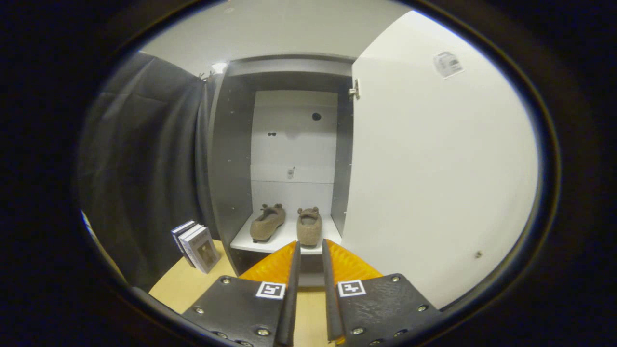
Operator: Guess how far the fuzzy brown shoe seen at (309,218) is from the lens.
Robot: Approx. 516 mm
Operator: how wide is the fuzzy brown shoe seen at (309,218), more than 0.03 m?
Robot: Yes
